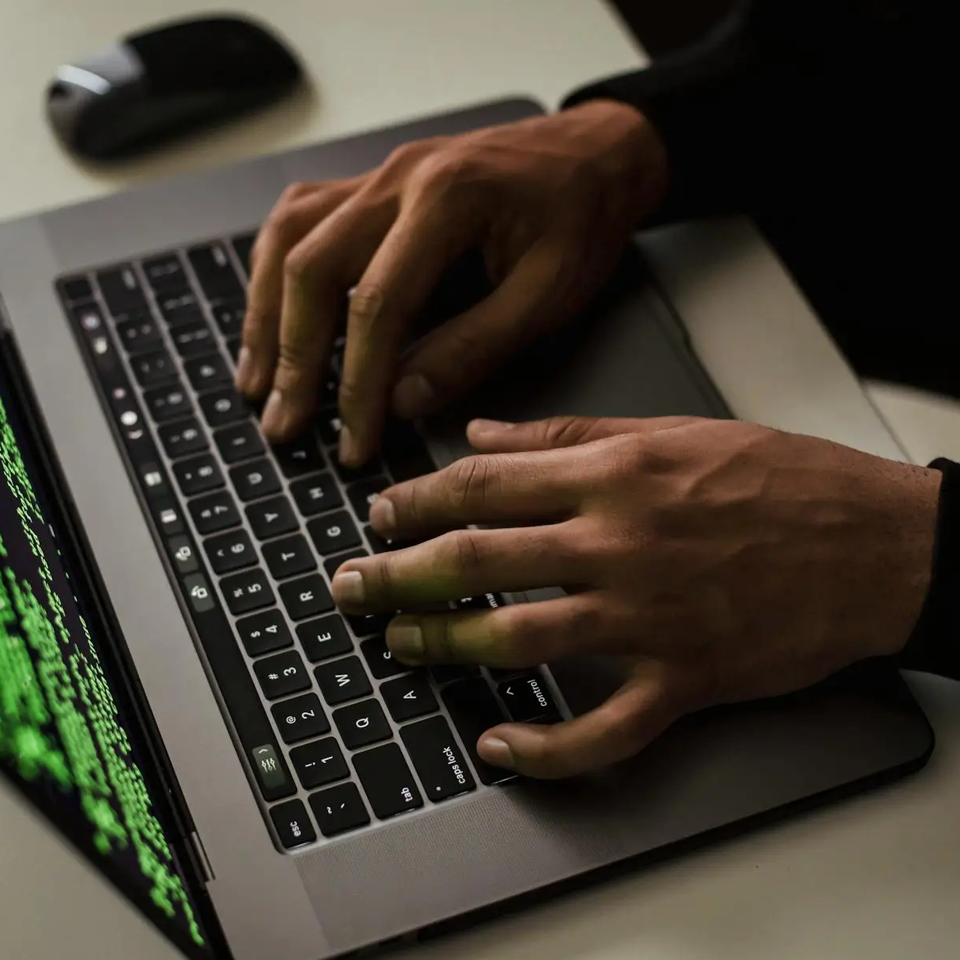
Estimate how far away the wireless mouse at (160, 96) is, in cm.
85.0
